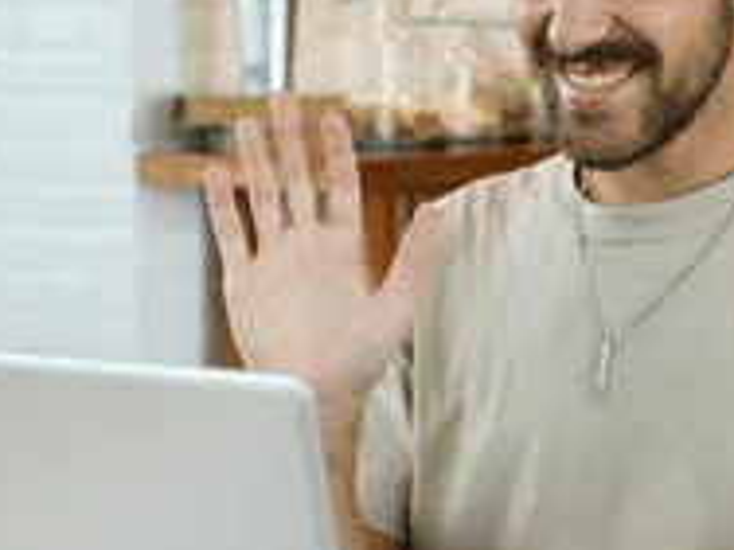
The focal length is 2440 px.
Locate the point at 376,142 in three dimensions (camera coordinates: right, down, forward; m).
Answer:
(0.02, -0.21, 3.81)

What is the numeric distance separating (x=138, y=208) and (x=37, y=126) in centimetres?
24

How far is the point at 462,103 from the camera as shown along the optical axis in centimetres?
393

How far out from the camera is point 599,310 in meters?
1.77

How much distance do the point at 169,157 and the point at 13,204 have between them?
35cm

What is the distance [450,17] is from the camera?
4096 millimetres

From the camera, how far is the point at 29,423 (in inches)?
40.4

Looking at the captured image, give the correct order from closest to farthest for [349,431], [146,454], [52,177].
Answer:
[146,454]
[349,431]
[52,177]

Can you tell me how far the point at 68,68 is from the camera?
155 inches

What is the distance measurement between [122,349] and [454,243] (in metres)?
2.08

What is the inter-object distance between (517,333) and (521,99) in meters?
2.30

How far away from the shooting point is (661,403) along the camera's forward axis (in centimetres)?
172

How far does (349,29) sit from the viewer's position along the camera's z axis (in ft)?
12.6

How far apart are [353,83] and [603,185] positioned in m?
2.03

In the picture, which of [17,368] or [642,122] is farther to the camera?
[642,122]

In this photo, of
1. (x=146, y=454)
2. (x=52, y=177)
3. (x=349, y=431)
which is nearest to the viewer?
(x=146, y=454)

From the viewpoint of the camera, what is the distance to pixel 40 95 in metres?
3.96

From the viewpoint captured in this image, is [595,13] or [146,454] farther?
[595,13]

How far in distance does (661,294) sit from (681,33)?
189 mm

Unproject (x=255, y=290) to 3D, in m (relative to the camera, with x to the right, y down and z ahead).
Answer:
(-0.07, 0.01, 1.50)

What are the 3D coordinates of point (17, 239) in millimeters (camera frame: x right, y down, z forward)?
(-569, -57, 4019)

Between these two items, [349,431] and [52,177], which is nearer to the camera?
[349,431]

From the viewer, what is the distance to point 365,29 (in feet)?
12.6
